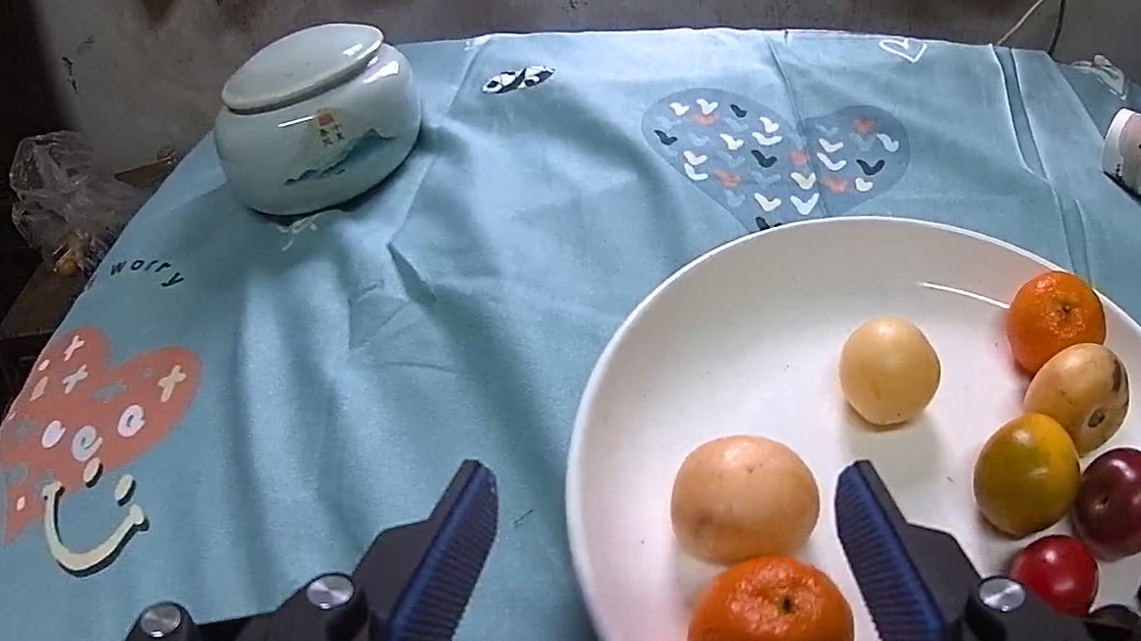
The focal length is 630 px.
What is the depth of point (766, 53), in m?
0.448
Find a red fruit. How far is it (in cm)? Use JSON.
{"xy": [1057, 568], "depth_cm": 15.2}
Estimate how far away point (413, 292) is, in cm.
27.7
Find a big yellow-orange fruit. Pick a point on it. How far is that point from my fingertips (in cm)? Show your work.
Where the fingertips would meet: pixel (661, 469), depth ≈ 13.1 cm
Big yellow-orange fruit: pixel (745, 499), depth ≈ 17.3 cm
Ahead = object depth - fingertip depth = 17.3 - 13.1 = 4.2 cm
Right of the fingertips ≈ 2.4 cm
Down from the fingertips ≈ 2.1 cm
Distance = √(ahead² + right² + down²) = √(4.2² + 2.4² + 2.1²) = 5.3 cm
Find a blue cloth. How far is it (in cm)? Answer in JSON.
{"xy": [287, 389], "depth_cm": 23.3}
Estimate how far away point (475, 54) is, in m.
0.467
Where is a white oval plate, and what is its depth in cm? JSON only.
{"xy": [734, 347], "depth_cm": 24.7}
